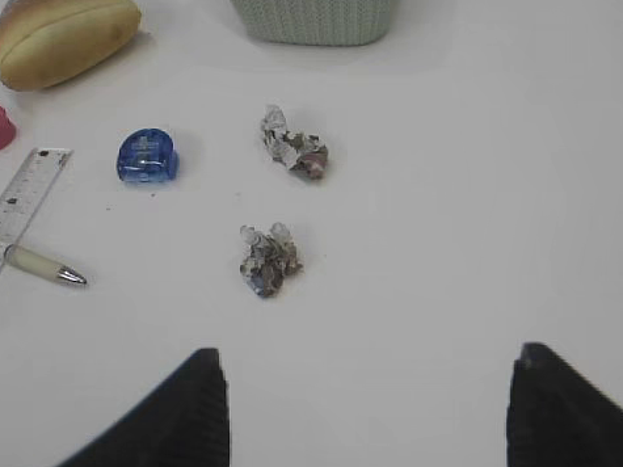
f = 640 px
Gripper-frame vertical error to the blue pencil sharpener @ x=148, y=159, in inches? down by 2.5 in
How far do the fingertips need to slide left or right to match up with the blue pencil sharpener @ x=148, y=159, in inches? left by 5.5 in
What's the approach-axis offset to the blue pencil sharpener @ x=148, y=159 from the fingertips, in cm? 32.0 cm
